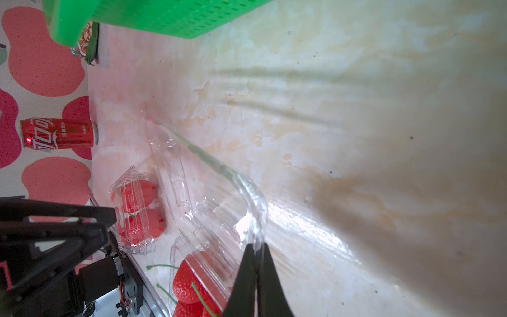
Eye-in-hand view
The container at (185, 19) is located 0.153 m from the end effector's fingertips.
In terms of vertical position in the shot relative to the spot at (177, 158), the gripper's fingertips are further down.
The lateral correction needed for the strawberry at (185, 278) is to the left.
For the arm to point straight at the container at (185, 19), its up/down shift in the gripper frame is 0.113 m up.
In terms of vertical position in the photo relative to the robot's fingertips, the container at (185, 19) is further up.
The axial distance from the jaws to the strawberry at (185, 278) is 0.034 m.
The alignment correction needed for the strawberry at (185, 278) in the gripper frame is 0.062 m to the left and 0.076 m down.
